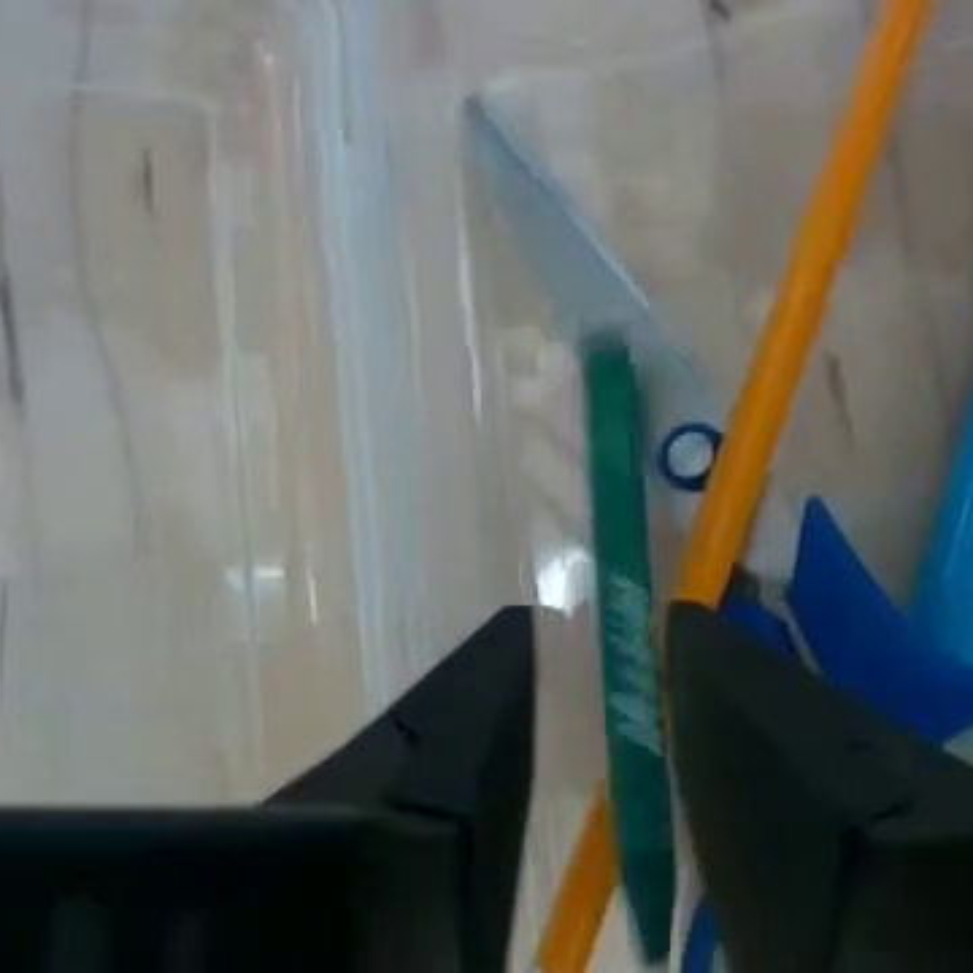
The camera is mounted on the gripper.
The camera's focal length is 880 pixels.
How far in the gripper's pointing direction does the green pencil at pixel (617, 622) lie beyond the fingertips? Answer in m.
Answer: 0.023 m in the pointing direction.
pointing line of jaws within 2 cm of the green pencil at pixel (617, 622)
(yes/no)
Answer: Yes
